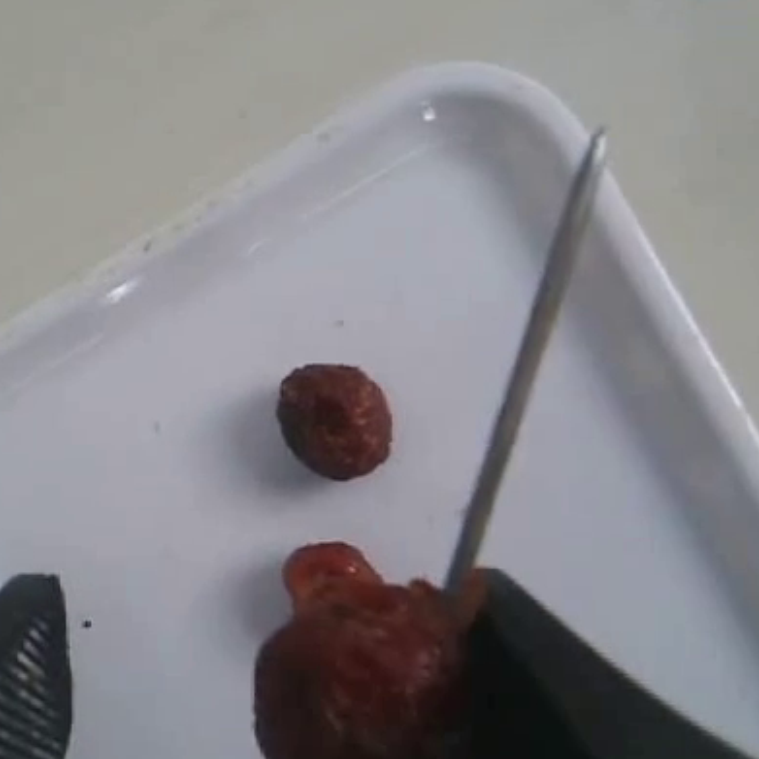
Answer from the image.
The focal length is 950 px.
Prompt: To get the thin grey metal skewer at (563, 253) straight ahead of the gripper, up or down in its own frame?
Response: In the gripper's frame, the vertical direction toward the thin grey metal skewer at (563, 253) is up.

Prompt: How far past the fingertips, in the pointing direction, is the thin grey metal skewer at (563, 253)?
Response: Still 0.095 m.

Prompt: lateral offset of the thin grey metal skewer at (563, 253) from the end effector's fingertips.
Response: Roughly 0.066 m to the right for the thin grey metal skewer at (563, 253).

